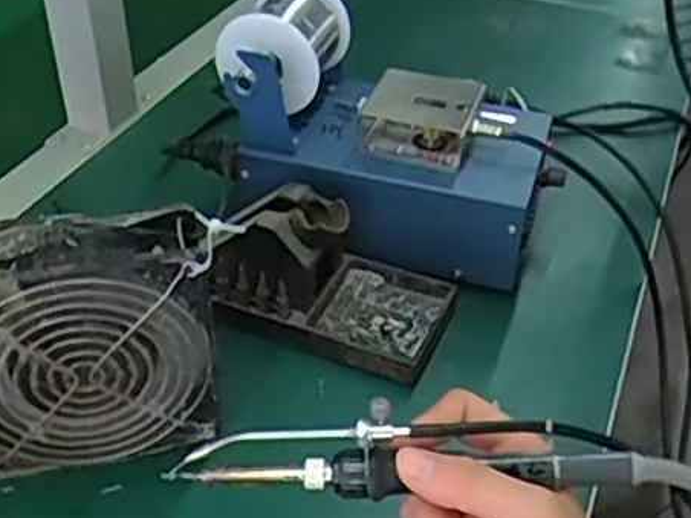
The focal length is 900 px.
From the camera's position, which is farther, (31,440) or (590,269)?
(590,269)

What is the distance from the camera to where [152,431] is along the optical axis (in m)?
0.440

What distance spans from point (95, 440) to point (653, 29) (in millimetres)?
665

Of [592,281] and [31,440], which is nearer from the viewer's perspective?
[31,440]

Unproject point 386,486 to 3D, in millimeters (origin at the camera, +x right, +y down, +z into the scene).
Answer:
(16, 90, 358)

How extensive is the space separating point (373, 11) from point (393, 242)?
47.8 centimetres

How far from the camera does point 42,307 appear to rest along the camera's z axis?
38.0 cm

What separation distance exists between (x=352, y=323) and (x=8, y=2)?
699 millimetres

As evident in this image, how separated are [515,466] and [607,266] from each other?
9.89 inches

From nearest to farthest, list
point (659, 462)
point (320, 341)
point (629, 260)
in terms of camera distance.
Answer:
point (659, 462)
point (320, 341)
point (629, 260)

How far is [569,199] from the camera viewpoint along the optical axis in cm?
58.3

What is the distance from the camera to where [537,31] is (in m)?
0.869

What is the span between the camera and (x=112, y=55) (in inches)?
26.10

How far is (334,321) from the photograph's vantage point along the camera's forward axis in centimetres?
52.5

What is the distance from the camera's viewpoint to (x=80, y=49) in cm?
65.2

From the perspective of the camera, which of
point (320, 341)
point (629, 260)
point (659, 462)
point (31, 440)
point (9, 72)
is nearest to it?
point (659, 462)

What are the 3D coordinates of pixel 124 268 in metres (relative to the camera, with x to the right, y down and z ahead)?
(-0.094, 0.004, 0.383)

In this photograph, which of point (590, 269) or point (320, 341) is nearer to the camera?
point (320, 341)

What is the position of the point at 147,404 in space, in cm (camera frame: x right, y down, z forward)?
(-9.4, 6.9, 42.8)

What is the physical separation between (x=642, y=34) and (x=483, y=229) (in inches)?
17.00

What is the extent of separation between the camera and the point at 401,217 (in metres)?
0.541

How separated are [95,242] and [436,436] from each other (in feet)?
0.553

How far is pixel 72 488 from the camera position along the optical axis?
1.414 ft
